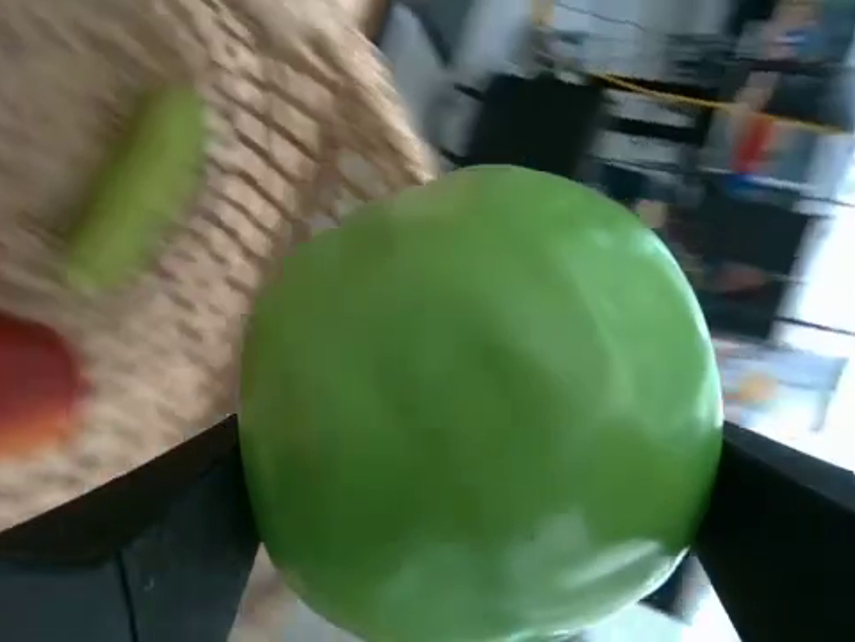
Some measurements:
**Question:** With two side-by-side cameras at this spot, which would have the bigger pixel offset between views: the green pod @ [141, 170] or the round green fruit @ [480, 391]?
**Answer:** the round green fruit

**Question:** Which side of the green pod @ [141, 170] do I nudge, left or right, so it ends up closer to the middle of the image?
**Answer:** left

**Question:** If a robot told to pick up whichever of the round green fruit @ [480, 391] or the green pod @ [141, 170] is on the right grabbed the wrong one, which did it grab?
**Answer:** the green pod

